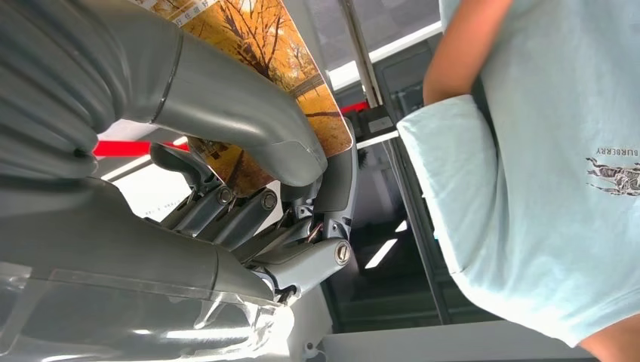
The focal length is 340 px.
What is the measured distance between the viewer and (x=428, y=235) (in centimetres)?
270.1
